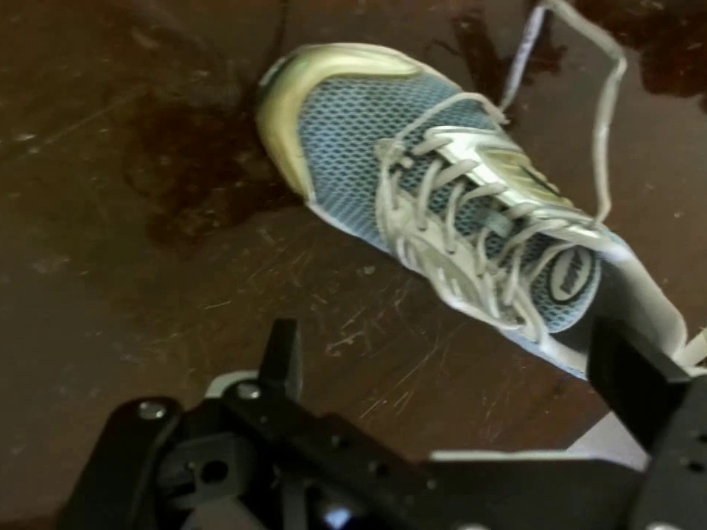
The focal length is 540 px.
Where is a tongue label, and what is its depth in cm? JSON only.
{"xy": [571, 269], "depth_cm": 24.2}
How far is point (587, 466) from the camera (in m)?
0.09
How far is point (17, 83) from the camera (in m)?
0.27
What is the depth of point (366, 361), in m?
0.37
